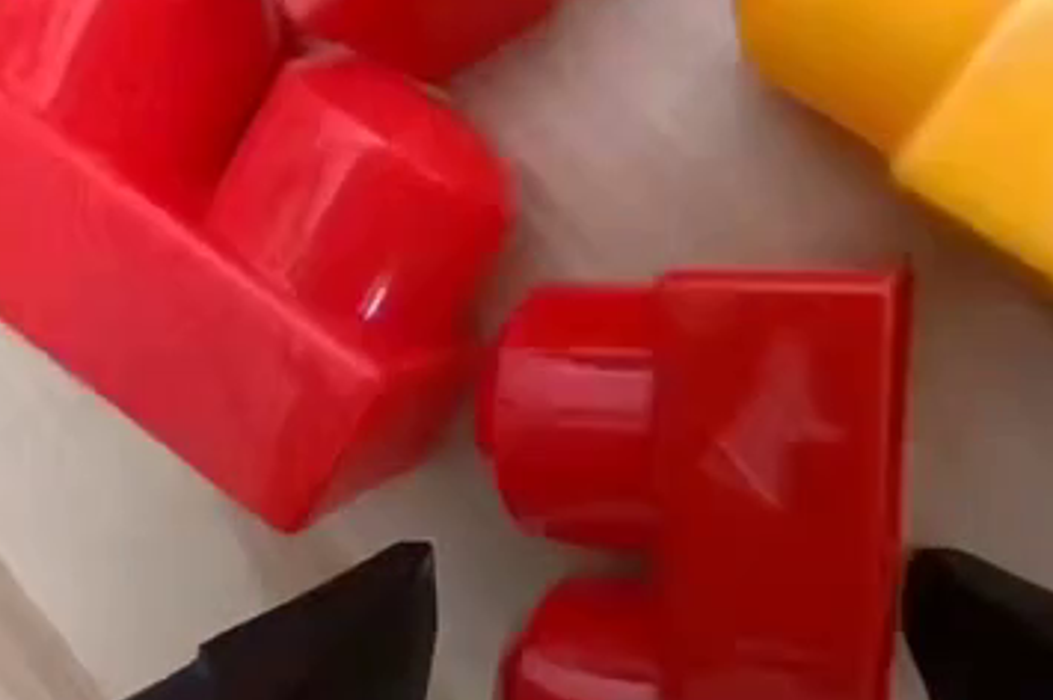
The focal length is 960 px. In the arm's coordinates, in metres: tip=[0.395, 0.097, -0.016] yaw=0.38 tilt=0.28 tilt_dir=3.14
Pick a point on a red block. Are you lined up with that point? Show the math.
Red block: at (333, 179)
Where the gripper would land: (690, 573)
Gap right in the image ≈ -0.026 m
Gap up in the image ≈ 0.044 m
Image right, in the arm's axes = (cos(yaw), sin(yaw)) = (cos(0.38), sin(0.38)) = (0.929, 0.371)
Image up, in the arm's axes = (-sin(yaw), cos(yaw)) = (-0.371, 0.929)
Move = gap right * image right + gap up * image up = -0.026 * (0.929, 0.371) + 0.044 * (-0.371, 0.929) = (-0.040, 0.031) m
New position = tip + move = (0.395, 0.097) + (-0.040, 0.031) = (0.355, 0.128) m
Length of the move = sqrt((-0.040)^2 + 0.031^2) = 0.051 m
Lined up (within 0.02 m)? 0.051 >= 0.02, so no
